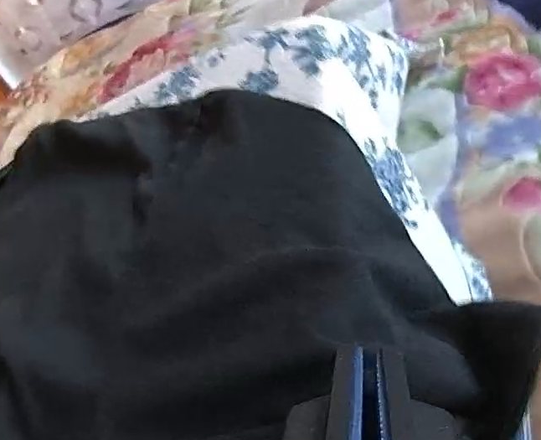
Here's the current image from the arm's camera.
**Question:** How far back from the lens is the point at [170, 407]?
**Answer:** about 14.8 cm

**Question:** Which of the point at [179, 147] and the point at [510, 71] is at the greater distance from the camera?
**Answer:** the point at [510, 71]

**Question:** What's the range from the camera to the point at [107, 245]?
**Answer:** about 21.6 cm

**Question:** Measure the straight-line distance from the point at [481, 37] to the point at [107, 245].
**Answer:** about 57.8 cm

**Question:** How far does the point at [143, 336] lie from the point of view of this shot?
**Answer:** about 17.1 cm

